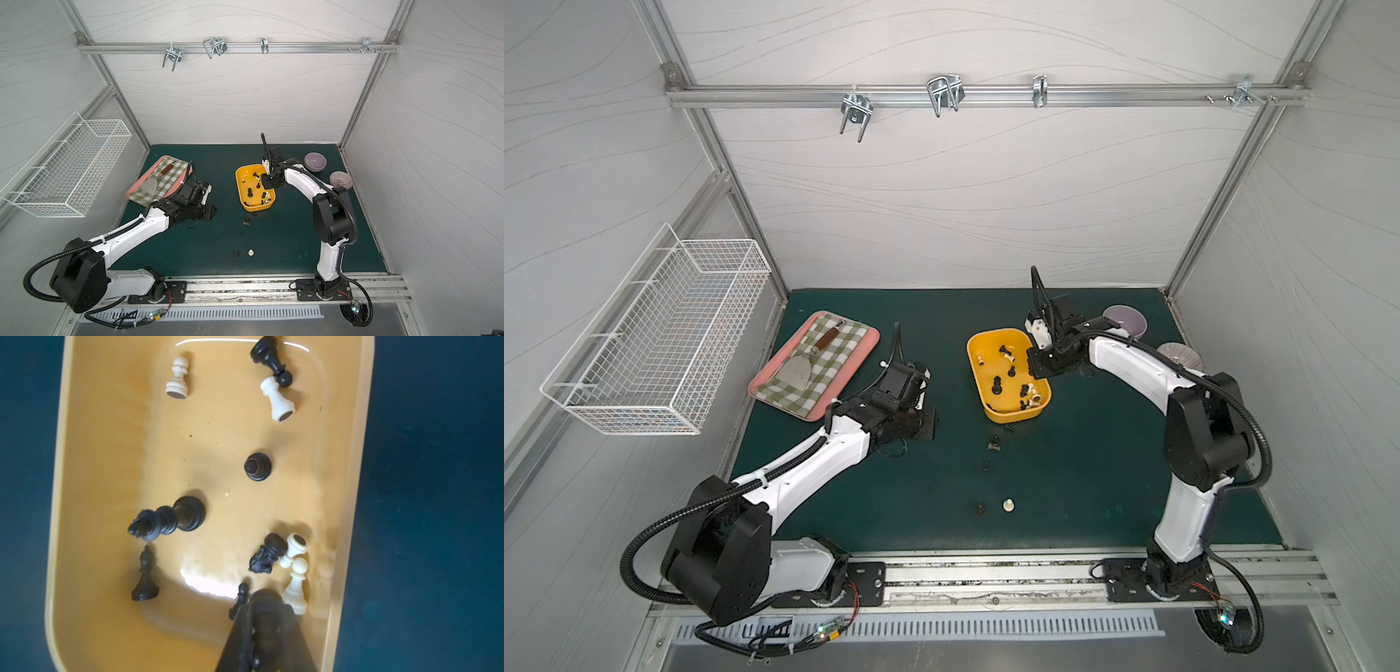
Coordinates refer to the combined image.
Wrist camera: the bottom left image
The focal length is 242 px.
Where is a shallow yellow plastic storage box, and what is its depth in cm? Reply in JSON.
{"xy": [87, 458], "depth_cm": 15.2}
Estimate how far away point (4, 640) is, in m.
0.24
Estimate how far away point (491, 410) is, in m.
0.16
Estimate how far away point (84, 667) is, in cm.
14.9
